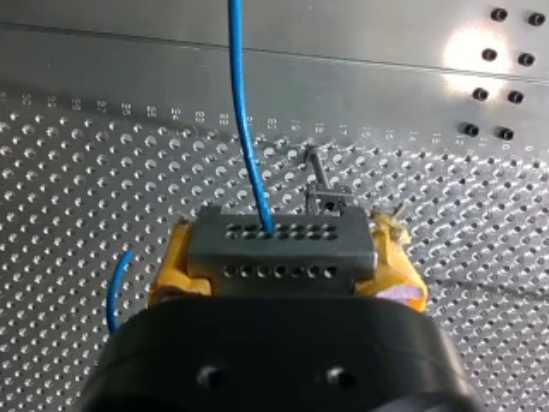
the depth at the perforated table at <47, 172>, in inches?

About 17.5 inches.

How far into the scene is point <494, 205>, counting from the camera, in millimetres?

458 millimetres or so.

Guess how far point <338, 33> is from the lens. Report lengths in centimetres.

40.5 centimetres or so.

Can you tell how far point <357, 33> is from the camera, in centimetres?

The camera is 40.5 centimetres from point <357, 33>.

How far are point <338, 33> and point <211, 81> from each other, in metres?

Around 0.108 metres.

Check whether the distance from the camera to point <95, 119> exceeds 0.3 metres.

yep

